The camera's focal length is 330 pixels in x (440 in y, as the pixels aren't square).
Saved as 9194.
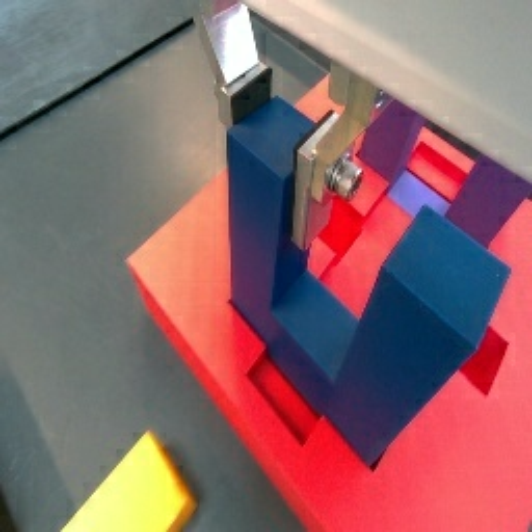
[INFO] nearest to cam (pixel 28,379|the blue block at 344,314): the blue block at 344,314
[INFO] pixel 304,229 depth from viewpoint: 14 centimeters
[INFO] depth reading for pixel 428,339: 10 centimeters
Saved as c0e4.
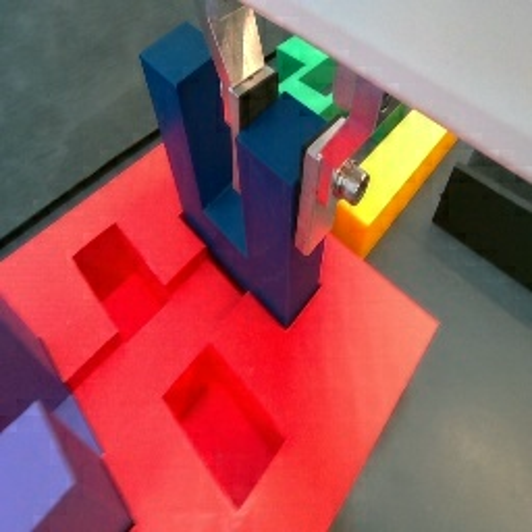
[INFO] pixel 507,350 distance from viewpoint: 24 centimeters
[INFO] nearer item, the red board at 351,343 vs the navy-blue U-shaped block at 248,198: the navy-blue U-shaped block
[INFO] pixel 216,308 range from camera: 21 centimeters
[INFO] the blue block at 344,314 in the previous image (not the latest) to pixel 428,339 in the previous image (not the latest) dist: 7 centimeters
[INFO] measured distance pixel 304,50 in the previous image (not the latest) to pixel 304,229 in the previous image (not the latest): 32 centimeters
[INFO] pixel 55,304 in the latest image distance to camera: 20 centimeters
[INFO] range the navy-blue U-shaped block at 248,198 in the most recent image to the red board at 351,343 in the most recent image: 9 centimeters
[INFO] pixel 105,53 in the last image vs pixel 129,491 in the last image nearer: pixel 129,491 in the last image
